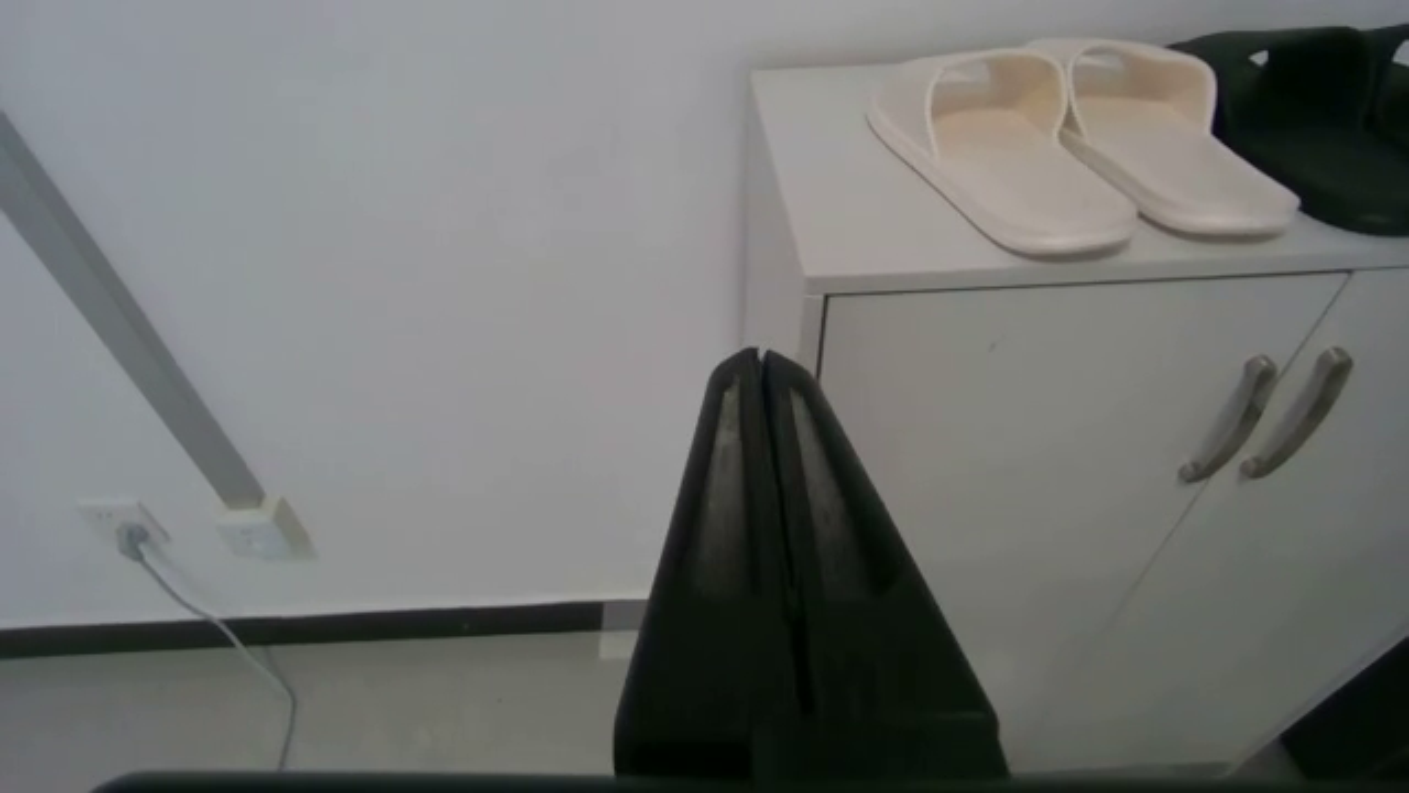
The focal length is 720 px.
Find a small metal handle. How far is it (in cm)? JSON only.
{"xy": [1333, 362], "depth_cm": 37.5}
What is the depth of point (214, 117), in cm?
55.6
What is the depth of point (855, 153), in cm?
41.8
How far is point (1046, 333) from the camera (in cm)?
35.4
